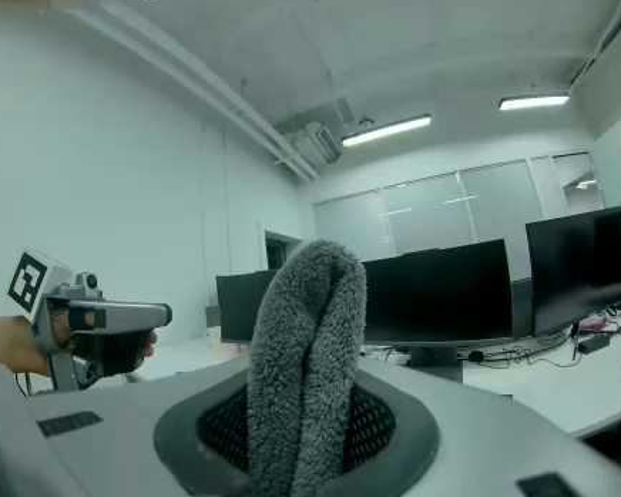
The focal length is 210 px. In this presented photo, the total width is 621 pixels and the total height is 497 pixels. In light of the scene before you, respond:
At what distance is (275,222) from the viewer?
2.93 meters

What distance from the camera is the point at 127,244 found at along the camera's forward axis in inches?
44.85

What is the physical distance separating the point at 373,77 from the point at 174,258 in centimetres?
310.1

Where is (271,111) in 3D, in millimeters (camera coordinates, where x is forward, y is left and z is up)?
(2686, 538, 1929)

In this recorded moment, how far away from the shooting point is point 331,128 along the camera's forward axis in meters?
3.26

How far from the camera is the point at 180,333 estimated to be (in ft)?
4.58

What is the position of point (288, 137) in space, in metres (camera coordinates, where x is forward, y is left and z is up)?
(2.922, 0.314, 1.630)

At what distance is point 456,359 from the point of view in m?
0.65

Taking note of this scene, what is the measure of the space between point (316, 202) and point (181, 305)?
2687 mm

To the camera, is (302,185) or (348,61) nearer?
(348,61)

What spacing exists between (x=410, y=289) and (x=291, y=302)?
747 millimetres

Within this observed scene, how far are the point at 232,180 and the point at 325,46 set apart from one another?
1.84 meters

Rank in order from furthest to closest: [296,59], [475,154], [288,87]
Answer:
[475,154] → [288,87] → [296,59]

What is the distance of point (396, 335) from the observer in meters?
0.73

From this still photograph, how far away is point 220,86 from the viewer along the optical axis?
57.83 inches

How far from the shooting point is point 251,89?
7.303 ft
